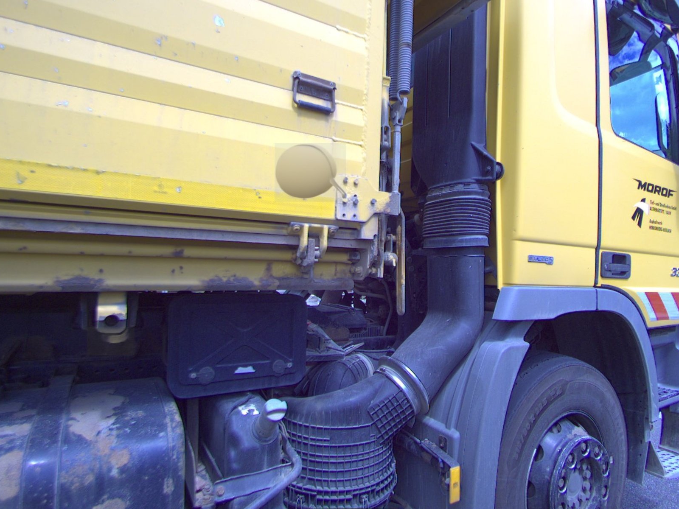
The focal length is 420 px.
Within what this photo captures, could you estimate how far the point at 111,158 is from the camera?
121cm

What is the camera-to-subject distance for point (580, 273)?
1.68 m

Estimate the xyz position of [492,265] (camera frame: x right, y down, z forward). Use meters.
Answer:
(0.61, 0.04, 1.64)

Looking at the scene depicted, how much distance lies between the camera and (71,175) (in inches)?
44.9

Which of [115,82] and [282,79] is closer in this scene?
[282,79]

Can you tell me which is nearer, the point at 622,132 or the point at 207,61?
the point at 207,61

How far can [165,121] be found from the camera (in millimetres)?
1282

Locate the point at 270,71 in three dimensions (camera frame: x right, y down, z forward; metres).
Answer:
(-0.18, -0.46, 1.10)

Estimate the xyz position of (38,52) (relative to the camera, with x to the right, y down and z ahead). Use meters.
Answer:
(-0.76, -0.49, 1.08)

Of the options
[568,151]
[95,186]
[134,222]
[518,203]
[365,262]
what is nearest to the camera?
[95,186]

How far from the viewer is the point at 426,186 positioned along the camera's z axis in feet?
5.75

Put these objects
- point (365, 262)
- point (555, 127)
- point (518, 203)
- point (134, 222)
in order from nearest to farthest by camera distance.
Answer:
point (134, 222) → point (518, 203) → point (555, 127) → point (365, 262)

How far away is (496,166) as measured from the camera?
5.50 feet

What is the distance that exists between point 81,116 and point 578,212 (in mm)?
1742

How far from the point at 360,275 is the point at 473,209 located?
4.14 feet

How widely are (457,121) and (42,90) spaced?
4.51ft

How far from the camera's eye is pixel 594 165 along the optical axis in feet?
5.97

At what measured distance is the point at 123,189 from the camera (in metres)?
1.22

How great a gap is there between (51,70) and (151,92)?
245mm

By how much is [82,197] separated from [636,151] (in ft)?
7.72

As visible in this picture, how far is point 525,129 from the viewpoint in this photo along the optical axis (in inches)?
61.8

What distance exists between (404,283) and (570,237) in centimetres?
77

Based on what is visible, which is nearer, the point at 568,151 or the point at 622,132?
the point at 568,151
